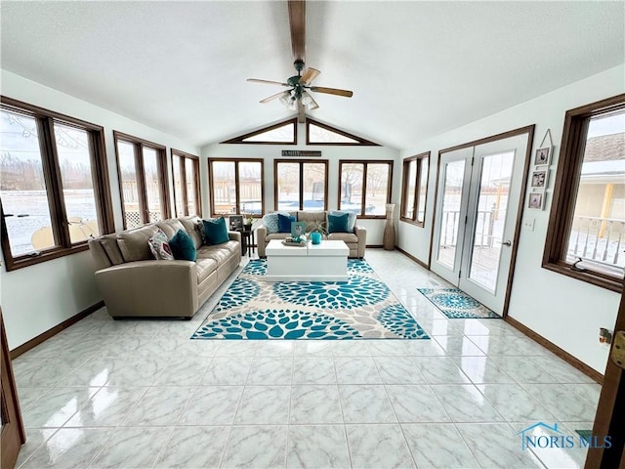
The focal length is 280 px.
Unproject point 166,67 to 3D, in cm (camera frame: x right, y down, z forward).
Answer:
(-146, -167, 276)

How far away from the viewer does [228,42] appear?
2676mm

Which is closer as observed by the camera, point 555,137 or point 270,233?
point 555,137

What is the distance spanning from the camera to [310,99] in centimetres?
339

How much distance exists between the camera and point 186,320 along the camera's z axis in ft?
9.78

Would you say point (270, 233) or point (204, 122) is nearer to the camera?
point (204, 122)

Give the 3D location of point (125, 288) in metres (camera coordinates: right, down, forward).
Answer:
(-1.93, 0.56, 2.84)

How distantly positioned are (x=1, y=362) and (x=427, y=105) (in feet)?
14.6

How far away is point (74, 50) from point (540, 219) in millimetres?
4294

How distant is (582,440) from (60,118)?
4.81 metres

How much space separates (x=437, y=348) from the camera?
250 centimetres

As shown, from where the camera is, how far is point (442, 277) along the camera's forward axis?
442cm

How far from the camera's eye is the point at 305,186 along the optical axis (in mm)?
6566

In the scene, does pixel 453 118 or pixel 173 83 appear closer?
pixel 173 83

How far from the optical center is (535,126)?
2686mm

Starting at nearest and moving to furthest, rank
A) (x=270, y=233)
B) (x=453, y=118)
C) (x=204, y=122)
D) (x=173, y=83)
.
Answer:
1. (x=173, y=83)
2. (x=453, y=118)
3. (x=204, y=122)
4. (x=270, y=233)

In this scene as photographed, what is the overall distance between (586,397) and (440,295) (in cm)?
182

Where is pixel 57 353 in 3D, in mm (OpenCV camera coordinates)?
(-2198, 1021, 2373)

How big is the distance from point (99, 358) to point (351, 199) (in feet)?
17.8

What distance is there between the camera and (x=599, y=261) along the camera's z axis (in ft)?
7.31

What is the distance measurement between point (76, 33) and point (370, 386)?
3363 millimetres

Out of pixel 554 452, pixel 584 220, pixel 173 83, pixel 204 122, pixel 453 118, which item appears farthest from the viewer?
pixel 204 122

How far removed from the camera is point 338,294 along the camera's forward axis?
3.69 m
